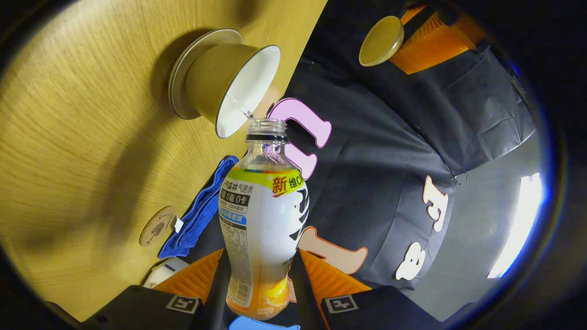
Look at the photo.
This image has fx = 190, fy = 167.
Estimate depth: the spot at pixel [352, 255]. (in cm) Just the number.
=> 65.0
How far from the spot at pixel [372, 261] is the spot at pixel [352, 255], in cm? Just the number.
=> 13.7
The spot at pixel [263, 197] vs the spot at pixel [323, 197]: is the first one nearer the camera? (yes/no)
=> yes
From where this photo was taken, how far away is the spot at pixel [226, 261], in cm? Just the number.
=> 10.7
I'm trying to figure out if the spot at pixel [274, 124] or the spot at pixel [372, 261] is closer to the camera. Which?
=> spot at pixel [274, 124]
